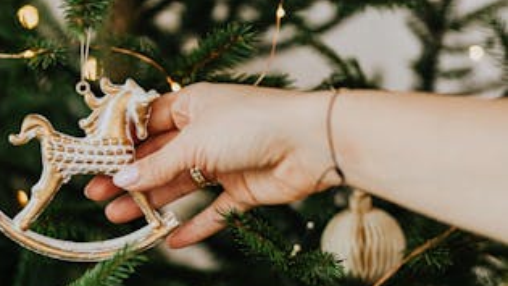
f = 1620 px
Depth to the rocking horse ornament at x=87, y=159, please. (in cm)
94.2 cm
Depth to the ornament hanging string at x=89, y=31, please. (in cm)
93.8 cm
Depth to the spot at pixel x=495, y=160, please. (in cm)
87.1 cm
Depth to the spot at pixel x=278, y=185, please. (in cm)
96.5 cm
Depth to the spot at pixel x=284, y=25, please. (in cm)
121.7 cm
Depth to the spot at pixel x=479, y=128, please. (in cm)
87.4 cm
